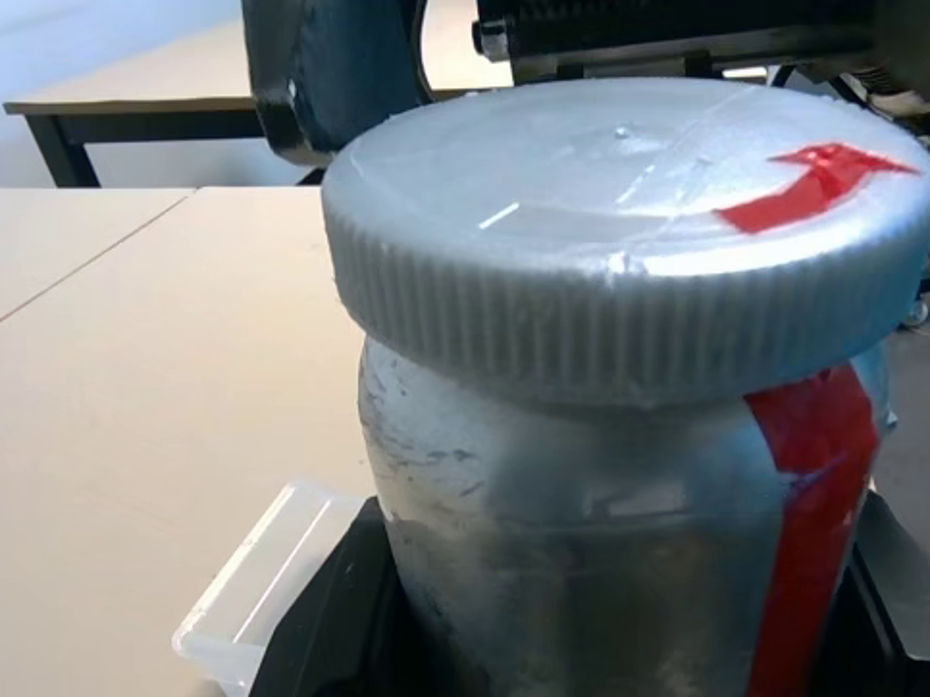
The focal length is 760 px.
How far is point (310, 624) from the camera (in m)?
0.093
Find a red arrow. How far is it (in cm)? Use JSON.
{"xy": [840, 168], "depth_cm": 7.3}
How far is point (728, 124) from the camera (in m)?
0.087
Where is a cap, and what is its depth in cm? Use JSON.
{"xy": [609, 241], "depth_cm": 6.5}
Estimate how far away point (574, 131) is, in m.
0.087
